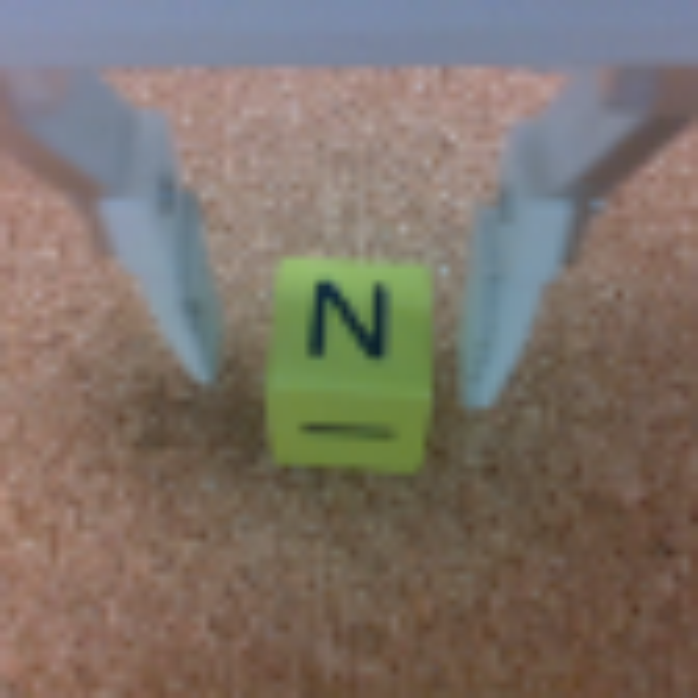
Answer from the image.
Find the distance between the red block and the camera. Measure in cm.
not in view
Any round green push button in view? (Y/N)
N
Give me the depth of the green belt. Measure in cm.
not found
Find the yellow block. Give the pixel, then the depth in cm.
[353, 361], 17.9 centimetres
